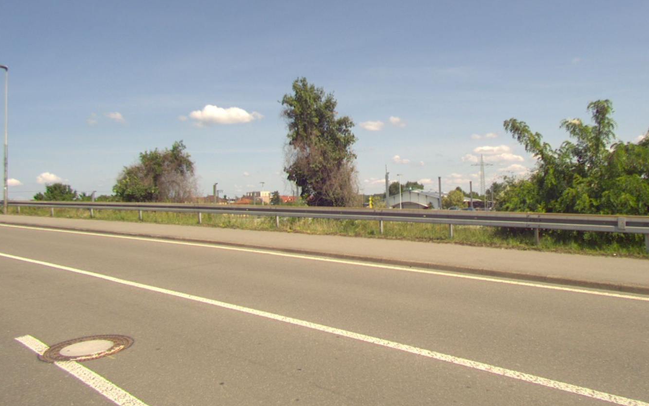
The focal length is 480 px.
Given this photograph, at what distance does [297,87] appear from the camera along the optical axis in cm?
1757

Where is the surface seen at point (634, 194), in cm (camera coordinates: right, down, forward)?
(586, -14, 879)

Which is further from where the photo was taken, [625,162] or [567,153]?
[567,153]

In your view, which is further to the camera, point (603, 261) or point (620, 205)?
point (620, 205)

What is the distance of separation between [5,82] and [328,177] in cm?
2151

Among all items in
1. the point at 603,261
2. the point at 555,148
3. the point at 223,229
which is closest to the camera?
the point at 603,261

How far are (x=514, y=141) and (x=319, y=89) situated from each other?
9410 mm

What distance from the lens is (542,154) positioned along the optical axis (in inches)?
426

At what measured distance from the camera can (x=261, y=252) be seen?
1088 cm

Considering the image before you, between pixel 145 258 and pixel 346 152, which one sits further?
pixel 346 152

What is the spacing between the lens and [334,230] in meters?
14.1

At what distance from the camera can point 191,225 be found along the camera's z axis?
17.7 m

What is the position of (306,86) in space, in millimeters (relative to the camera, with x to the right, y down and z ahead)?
(-663, -4157, 17589)

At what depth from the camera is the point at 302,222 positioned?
15.3 m

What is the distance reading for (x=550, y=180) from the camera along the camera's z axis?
10103 mm

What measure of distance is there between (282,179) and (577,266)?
11.9 m

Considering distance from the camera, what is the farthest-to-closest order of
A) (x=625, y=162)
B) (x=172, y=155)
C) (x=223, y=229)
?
1. (x=172, y=155)
2. (x=223, y=229)
3. (x=625, y=162)

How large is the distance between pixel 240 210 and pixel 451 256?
8.89 metres

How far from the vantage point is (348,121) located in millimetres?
17461

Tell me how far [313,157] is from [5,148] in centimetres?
2026

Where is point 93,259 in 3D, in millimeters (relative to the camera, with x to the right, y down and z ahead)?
(-4814, 1130, 10535)

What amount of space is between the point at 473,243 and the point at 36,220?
21.9 metres

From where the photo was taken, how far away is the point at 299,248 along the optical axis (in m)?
10.7
